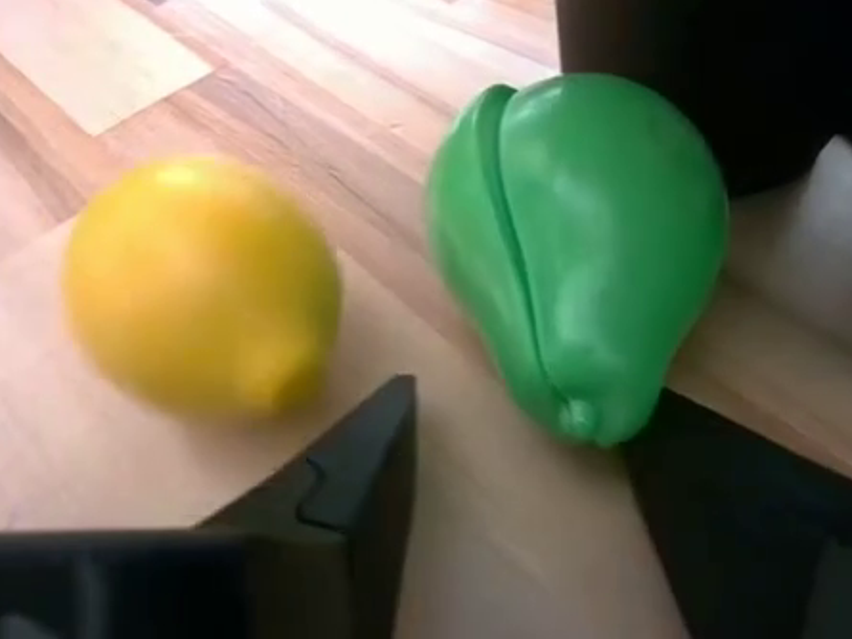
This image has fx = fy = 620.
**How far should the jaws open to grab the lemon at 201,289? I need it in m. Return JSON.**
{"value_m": 0.05}

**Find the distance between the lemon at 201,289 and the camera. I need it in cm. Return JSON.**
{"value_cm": 9}

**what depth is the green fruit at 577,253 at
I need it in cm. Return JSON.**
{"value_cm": 8}

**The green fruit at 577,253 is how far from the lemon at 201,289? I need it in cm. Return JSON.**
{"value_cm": 5}

